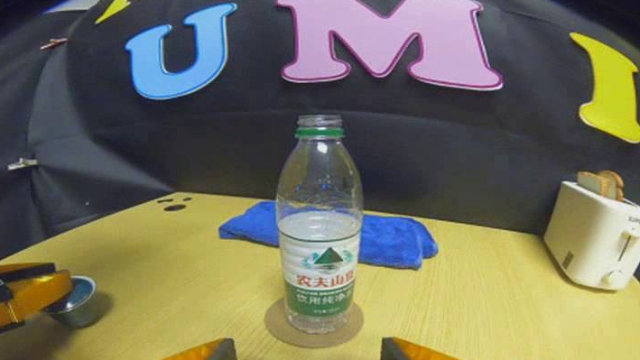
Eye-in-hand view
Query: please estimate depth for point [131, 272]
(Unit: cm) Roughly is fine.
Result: 34 cm.
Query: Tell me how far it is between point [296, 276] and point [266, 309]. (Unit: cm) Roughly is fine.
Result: 10 cm.
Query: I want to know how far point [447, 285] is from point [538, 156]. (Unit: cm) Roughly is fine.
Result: 38 cm.
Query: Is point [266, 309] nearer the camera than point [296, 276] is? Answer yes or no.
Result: No.
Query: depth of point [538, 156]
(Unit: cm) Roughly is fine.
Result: 46 cm.
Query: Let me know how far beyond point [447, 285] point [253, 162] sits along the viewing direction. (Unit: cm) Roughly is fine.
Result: 35 cm.
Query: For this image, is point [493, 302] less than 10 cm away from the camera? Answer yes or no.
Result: No.
